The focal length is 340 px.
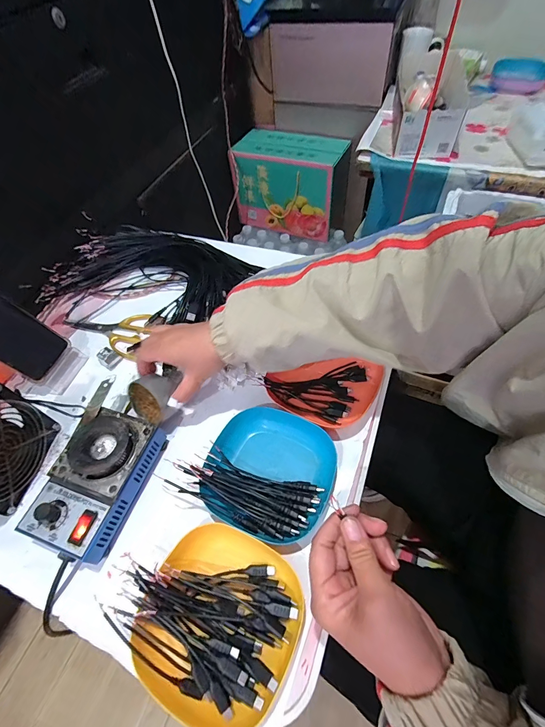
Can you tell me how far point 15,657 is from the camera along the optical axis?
718 mm

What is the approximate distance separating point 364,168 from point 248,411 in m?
0.655

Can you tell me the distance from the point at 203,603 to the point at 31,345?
408 mm

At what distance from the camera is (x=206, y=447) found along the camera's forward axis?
427 mm

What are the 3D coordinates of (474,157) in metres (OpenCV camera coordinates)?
(0.441, -0.450, 0.736)

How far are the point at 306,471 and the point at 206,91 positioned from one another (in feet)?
3.029

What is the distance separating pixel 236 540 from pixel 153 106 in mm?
830

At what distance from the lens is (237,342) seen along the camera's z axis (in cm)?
34.9

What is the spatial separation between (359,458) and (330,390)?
3.71 inches

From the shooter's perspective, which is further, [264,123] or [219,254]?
[264,123]

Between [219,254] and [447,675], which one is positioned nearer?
[447,675]

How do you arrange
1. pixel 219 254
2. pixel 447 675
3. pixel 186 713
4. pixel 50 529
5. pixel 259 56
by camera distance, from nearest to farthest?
pixel 447 675
pixel 186 713
pixel 50 529
pixel 219 254
pixel 259 56

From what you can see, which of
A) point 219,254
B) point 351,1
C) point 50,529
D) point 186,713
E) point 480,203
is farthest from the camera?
point 351,1

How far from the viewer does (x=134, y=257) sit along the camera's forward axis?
0.627 m

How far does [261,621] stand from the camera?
1.006 ft

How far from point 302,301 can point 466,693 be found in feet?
1.020

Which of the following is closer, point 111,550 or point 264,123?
point 111,550

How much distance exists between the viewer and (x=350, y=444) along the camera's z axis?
0.411 m

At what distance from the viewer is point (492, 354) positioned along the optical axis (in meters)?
0.272

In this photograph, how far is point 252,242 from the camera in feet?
3.642

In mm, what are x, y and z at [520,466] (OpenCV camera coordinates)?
(187, 77, 253)

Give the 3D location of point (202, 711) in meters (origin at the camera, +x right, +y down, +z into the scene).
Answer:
(-0.058, 0.285, 0.276)

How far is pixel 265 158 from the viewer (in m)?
0.938
